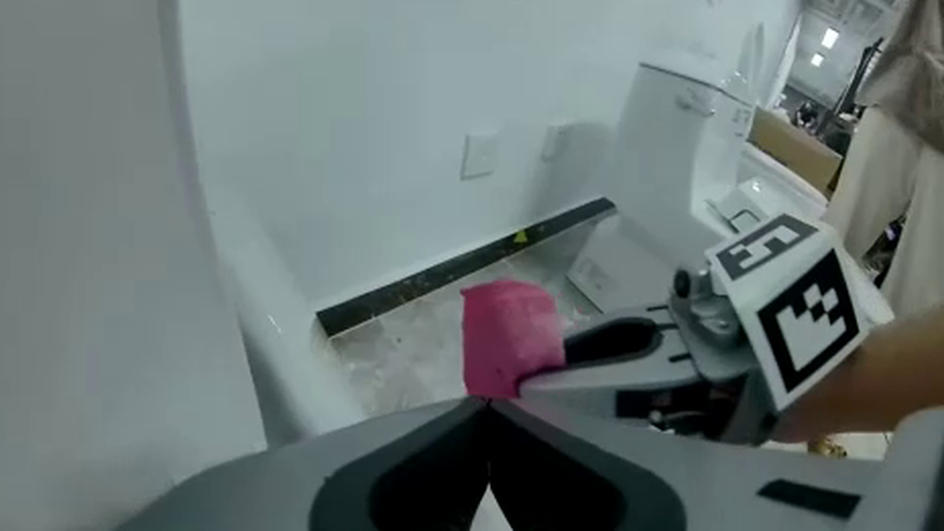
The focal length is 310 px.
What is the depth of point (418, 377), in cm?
58.4
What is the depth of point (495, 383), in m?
0.193
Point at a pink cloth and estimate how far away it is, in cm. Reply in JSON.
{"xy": [513, 336], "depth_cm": 19.0}
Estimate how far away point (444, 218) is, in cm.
63.2
